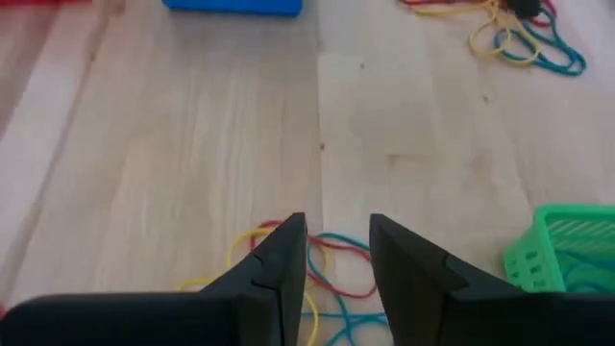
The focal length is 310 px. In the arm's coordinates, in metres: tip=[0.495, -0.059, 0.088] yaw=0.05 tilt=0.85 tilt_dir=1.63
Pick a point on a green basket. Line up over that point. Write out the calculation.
Green basket: pixel (569, 238)
Where the gripper would land: (328, 275)
Error right in the image ≈ 0.132 m
Error up in the image ≈ 0.015 m
Image right, in the arm's axes = (cos(yaw), sin(yaw)) = (cos(0.05), sin(0.05)) = (0.999, 0.050)
Image up, in the arm's axes = (-sin(yaw), cos(yaw)) = (-0.050, 0.999)
Move = error right × image right + error up × image up = 0.132 × (0.999, 0.050) + 0.015 × (-0.050, 0.999) = (0.131, 0.022) m
Goal = tip + move = (0.495, -0.059) + (0.131, 0.022) = (0.626, -0.037) m
Length of the move = √(0.131² + 0.022²) = 0.133 m
Lined up to begin with (within 0.02 m)? 0.133 ≥ 0.02, so no
